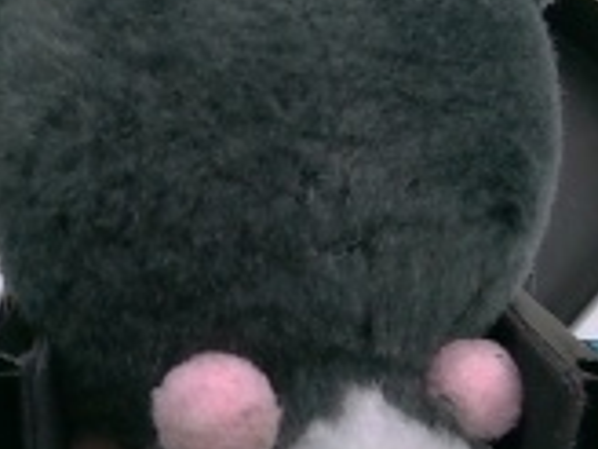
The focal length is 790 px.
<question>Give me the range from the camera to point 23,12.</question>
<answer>That's 0.061 meters.</answer>
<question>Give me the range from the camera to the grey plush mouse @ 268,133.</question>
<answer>That's 0.057 meters.</answer>
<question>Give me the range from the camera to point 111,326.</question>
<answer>That's 0.061 meters.</answer>
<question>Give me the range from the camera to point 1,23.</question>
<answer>That's 0.063 meters.</answer>
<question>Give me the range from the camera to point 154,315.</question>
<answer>That's 0.059 meters.</answer>
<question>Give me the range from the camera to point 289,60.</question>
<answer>That's 0.057 meters.</answer>
